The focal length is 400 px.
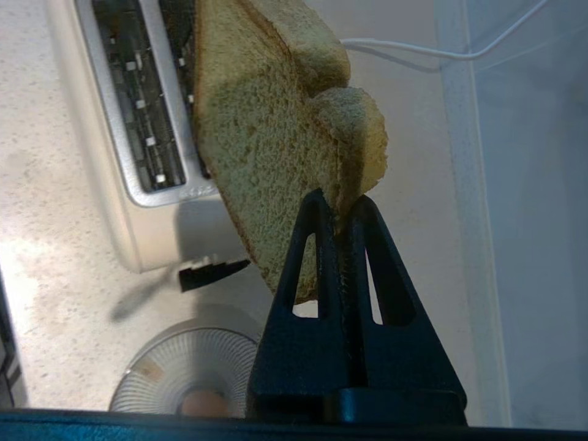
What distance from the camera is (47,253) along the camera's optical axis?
38.1cm

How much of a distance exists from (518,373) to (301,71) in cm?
65.0

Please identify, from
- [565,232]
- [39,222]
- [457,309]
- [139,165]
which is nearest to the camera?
[139,165]

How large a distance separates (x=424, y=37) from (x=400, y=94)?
9.9 cm

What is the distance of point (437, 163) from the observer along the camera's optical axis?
1.956 feet

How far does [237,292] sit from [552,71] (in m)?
0.466

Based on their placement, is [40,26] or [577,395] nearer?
[40,26]

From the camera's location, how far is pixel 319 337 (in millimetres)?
79

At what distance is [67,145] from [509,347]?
2.120ft

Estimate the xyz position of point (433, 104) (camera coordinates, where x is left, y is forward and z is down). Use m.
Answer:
(-0.210, 0.593, -0.175)

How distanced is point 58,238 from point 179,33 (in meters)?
0.236

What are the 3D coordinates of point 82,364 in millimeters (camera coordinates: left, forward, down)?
(211, 394, 144)

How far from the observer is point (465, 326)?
630mm

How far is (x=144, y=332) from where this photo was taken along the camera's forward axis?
1.378 feet

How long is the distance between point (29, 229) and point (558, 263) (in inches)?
24.22

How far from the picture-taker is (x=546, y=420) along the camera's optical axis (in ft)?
1.851

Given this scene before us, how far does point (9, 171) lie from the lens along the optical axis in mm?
368

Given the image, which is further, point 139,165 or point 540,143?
point 540,143

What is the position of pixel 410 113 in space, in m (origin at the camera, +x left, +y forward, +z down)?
(-0.170, 0.574, -0.155)

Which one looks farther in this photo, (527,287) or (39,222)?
(527,287)

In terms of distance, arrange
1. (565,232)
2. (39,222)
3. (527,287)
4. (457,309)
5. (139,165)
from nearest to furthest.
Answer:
(139,165)
(39,222)
(565,232)
(527,287)
(457,309)

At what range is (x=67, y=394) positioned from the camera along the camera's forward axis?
0.389 meters

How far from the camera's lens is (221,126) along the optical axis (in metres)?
0.163
